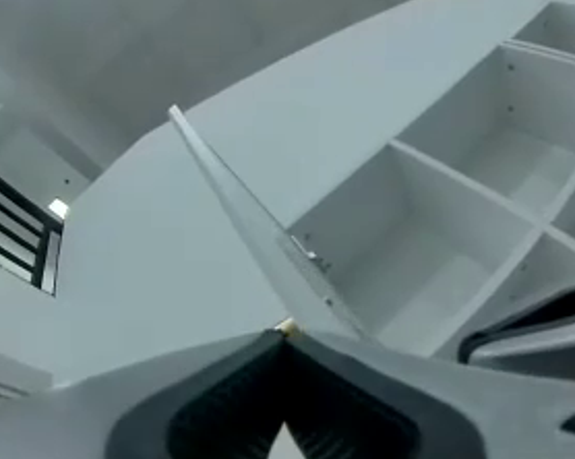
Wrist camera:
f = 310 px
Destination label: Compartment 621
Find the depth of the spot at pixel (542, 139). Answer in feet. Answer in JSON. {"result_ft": 2.1}
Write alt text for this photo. A tilted gripper-camera view of white cubby compartments with a thin white panel standing open beside them.
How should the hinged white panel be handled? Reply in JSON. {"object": "hinged white panel", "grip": "lightly by the free edge", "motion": "swing slowly along its hinge arc", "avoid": "pulling against the hinge"}
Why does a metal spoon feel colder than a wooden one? Metal conducts heat away from your hand faster than wood does, so it feels colder at the same room temperature.
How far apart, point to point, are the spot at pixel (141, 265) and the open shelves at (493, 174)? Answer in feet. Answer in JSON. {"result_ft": 3.9}
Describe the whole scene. The camera looks up at a tilted angle past dark gripper fingers at a white unit with empty compartments. A thin white panel with metal fittings sticks out from one compartment. A plain pale wall fills much of the view, with a dark barred frame at the left edge.
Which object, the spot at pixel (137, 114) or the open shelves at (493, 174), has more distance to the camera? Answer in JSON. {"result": "spot at pixel (137, 114)"}
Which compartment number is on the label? The label gives compartment 621.
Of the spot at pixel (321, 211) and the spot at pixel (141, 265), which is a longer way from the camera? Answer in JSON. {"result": "spot at pixel (141, 265)"}
